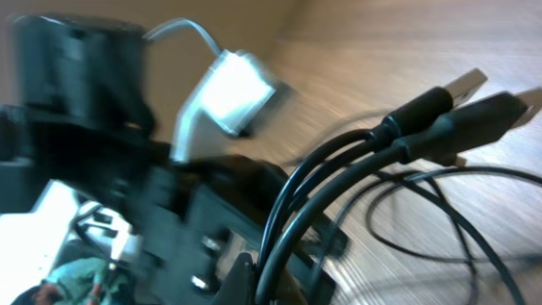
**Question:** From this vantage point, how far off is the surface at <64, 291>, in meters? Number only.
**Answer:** 2.27

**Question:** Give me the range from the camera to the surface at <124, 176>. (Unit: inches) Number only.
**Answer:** 7

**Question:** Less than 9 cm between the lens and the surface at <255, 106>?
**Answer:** no

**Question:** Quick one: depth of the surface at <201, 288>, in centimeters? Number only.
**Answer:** 15

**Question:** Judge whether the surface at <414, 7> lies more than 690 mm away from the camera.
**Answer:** no

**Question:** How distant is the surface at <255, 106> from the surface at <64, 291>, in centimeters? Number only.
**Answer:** 282

